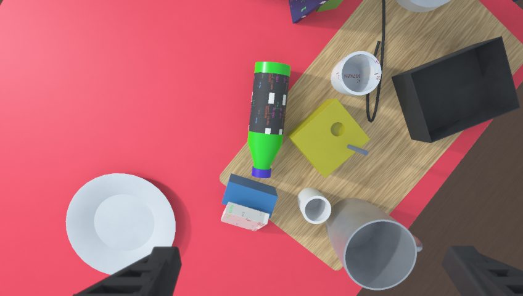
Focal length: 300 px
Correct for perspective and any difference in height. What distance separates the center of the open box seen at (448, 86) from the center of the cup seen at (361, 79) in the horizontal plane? approx. 16.2 centimeters
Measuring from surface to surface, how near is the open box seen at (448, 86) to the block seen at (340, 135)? approx. 8.4 centimeters
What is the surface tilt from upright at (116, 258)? approx. 69°
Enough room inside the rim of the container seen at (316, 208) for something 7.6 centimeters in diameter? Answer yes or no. no
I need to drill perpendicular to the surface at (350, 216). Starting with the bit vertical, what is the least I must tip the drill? approx. 89°
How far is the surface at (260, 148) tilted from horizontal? approx. 27°
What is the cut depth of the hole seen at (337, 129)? approx. 0.8 centimeters
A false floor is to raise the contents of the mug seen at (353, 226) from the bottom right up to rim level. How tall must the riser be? approx. 10.9 centimeters
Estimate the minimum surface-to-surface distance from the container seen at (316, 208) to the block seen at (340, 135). approx. 2.9 centimeters
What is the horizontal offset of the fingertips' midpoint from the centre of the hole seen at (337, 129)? approx. 11.0 centimeters
